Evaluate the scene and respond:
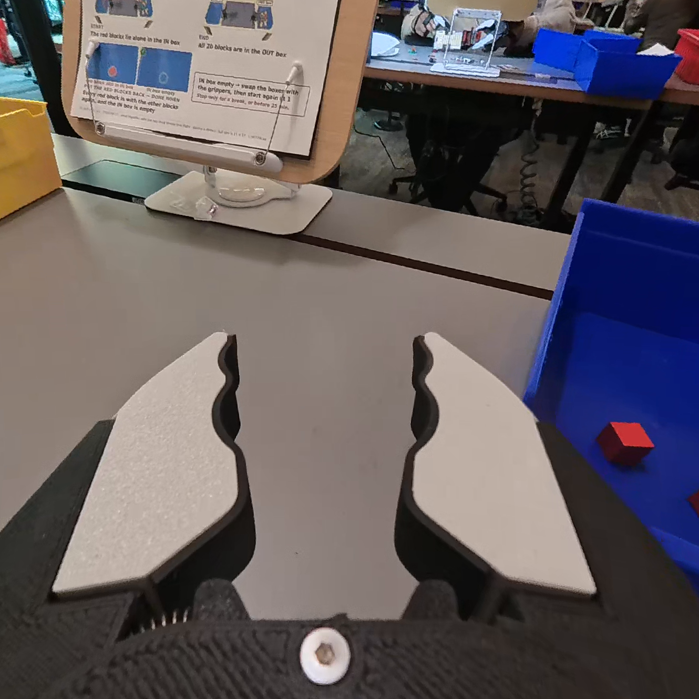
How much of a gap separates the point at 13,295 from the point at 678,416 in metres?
0.585

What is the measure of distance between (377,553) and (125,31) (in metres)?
0.549

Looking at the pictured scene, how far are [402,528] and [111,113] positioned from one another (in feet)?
1.784

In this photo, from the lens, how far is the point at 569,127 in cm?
144.9

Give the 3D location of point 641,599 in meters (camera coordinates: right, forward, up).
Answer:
(0.041, 0.061, -0.035)

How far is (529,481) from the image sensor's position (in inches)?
3.09

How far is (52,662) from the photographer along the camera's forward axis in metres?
0.049

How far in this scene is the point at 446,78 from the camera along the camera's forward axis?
1.404 meters

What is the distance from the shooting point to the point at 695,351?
1.324 feet

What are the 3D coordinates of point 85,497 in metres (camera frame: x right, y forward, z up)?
(-0.046, 0.070, -0.026)

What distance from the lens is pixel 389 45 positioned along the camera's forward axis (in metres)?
1.656

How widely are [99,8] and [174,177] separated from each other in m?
0.216

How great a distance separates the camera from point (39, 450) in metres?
0.267

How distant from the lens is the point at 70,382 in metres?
0.314

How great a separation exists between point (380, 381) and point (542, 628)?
0.944ft

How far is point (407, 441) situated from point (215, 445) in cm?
23.4

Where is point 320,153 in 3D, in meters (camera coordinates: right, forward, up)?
(-0.030, 0.420, 0.192)

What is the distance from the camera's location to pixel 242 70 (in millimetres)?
419
